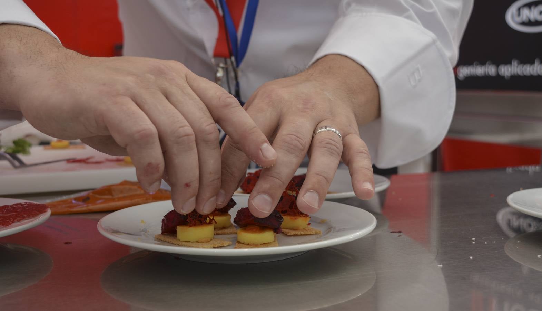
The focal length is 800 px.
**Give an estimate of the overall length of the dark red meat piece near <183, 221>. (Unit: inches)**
1.5

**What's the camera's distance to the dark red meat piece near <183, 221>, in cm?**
60.7

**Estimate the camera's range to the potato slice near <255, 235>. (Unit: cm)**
58.4

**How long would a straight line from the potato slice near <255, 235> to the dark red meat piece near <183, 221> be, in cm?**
6.0

